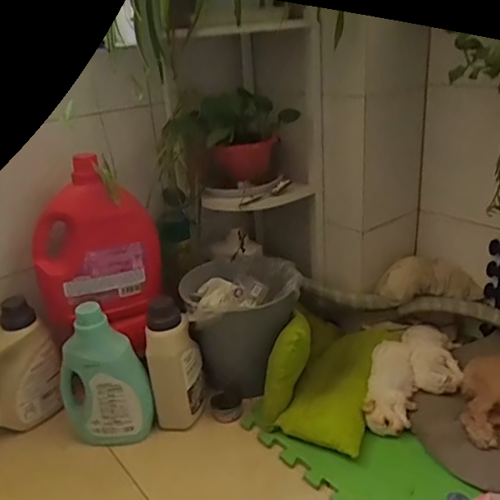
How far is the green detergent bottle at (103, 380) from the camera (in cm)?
99.8
